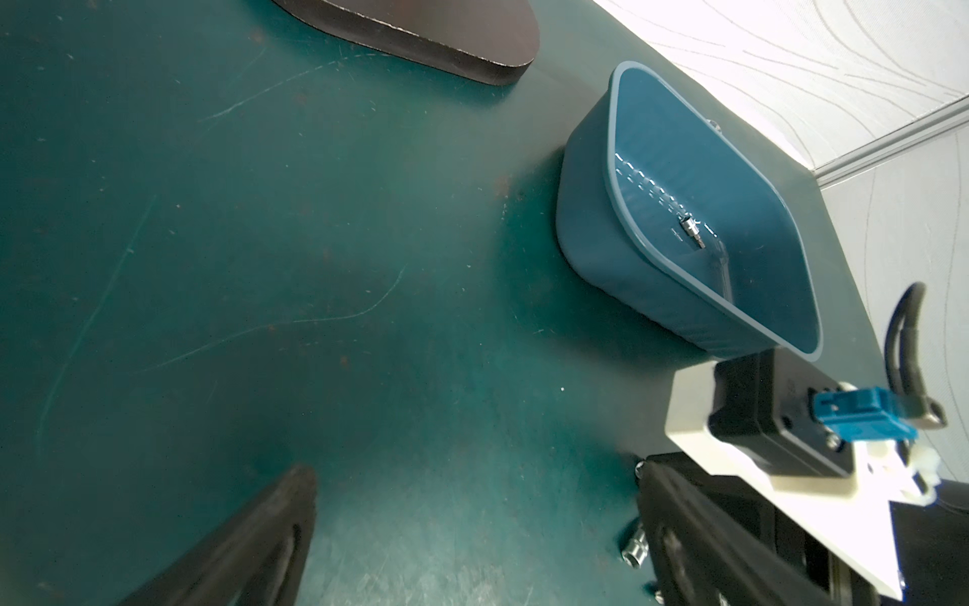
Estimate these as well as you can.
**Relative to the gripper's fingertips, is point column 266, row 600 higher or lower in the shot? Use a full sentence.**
In the shot, point column 266, row 600 appears lower than the gripper's fingertips.

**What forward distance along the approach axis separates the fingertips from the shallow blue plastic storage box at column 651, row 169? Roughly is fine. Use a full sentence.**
In the gripper's forward direction, the gap from the tips to the shallow blue plastic storage box at column 651, row 169 measures 26 centimeters.

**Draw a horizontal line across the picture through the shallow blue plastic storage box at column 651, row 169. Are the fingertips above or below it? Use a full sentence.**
In the picture, the fingertips are below the shallow blue plastic storage box at column 651, row 169.

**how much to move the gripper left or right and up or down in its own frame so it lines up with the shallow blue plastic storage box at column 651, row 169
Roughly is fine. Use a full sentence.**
Aligning the claw with the shallow blue plastic storage box at column 651, row 169 in the gripper frame takes 16 centimeters right and 4 centimeters up.

